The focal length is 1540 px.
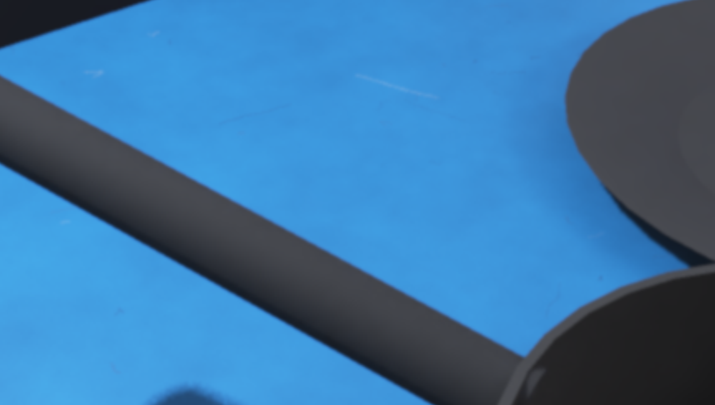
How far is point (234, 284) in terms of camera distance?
0.398 meters

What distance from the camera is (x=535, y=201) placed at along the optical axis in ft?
1.961

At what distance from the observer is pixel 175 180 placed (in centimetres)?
40.5

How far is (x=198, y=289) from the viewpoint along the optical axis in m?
0.545

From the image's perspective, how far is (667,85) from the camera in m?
0.653

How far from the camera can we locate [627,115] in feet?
2.063

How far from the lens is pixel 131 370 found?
0.510 metres

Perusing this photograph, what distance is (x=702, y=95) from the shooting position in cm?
65.6

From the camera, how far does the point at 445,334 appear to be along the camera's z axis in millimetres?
386
